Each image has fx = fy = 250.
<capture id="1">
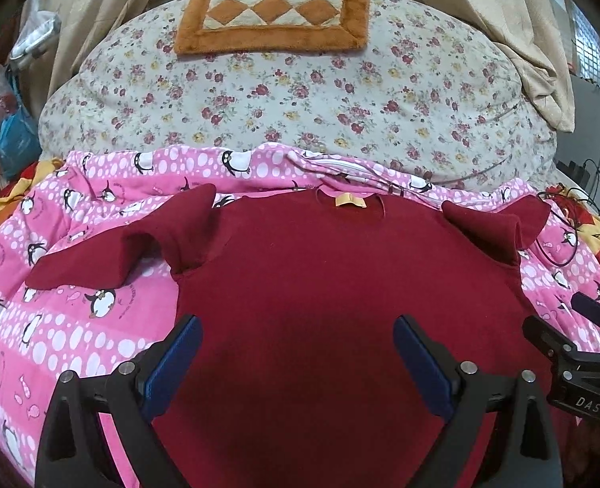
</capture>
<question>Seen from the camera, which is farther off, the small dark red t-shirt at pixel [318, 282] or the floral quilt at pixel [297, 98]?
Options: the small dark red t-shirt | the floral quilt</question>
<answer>the floral quilt</answer>
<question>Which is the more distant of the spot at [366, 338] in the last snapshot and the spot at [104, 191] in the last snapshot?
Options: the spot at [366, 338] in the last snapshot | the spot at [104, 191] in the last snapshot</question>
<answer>the spot at [104, 191] in the last snapshot</answer>
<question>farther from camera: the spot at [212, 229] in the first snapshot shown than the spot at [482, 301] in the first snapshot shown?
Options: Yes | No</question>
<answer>Yes</answer>
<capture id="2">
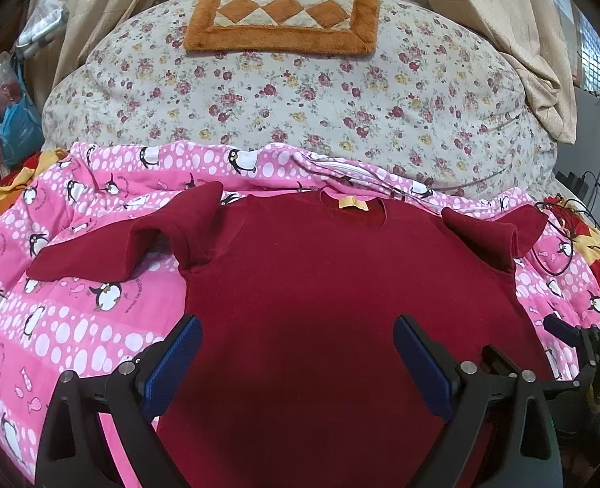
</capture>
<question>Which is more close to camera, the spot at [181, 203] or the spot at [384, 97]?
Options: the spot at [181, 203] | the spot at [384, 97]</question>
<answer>the spot at [181, 203]</answer>
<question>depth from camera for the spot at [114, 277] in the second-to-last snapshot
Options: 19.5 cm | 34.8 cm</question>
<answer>19.5 cm</answer>
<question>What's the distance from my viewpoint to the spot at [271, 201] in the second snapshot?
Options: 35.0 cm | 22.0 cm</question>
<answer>35.0 cm</answer>
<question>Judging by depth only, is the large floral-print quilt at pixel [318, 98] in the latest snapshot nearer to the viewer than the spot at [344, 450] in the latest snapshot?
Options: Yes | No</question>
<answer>No</answer>
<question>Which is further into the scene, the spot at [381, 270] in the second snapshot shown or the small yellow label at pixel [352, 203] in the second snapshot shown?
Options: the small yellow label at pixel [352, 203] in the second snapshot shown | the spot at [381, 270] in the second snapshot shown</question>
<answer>the small yellow label at pixel [352, 203] in the second snapshot shown</answer>
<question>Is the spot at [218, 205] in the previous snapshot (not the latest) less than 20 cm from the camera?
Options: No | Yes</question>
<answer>No</answer>
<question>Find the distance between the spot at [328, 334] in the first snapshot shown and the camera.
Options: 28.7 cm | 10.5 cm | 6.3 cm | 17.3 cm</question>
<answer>17.3 cm</answer>
